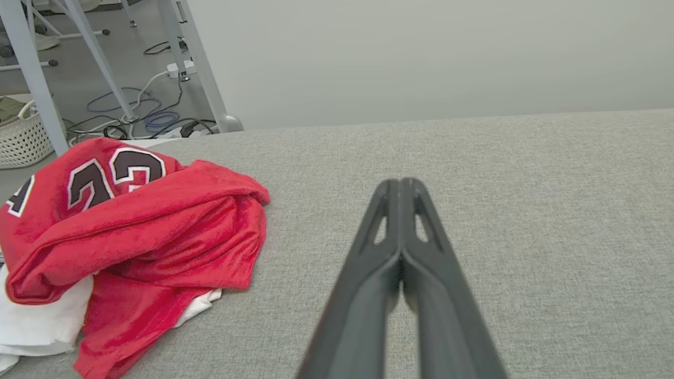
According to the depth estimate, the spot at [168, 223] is 29.0 centimetres from the camera.
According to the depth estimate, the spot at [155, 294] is 28.5 centimetres from the camera.
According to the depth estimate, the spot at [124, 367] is 26.6 centimetres from the camera.
